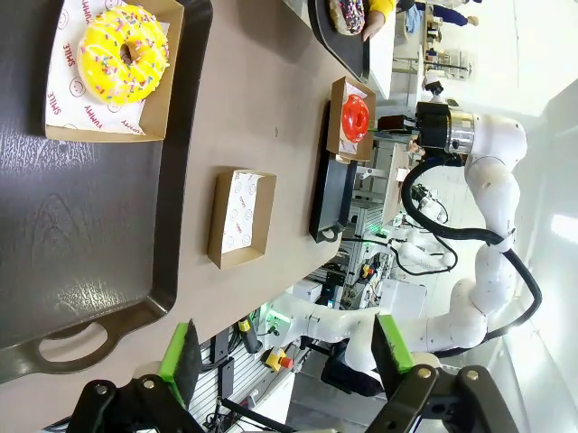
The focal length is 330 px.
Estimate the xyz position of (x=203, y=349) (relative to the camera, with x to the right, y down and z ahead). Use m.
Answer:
(-0.214, 0.325, 0.765)

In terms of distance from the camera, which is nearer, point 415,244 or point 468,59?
point 415,244

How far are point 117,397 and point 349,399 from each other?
4103 mm

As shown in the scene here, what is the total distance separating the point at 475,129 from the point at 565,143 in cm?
341.4

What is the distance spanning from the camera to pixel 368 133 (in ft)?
1.95

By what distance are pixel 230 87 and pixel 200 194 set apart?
158 mm

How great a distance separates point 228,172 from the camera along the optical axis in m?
0.46

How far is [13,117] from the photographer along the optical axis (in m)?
0.18

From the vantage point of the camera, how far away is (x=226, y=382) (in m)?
0.88

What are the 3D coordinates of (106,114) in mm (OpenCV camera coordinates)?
(-171, -100, 263)

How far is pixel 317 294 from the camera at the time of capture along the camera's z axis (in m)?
2.55

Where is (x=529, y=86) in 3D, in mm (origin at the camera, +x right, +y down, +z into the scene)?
(3167, -1773, 3193)

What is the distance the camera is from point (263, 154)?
21.74 inches

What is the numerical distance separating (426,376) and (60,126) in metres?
0.30

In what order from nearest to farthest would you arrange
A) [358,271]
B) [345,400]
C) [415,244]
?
1. [358,271]
2. [415,244]
3. [345,400]

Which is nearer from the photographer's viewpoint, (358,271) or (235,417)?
(235,417)

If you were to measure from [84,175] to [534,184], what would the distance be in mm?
4545

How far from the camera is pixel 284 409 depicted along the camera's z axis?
4.348 ft

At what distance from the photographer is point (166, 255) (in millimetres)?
370

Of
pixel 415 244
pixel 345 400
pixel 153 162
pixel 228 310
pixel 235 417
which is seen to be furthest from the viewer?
pixel 345 400

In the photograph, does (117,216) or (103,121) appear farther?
(117,216)

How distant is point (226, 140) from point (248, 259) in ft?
0.65

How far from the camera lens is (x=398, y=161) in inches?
100.52
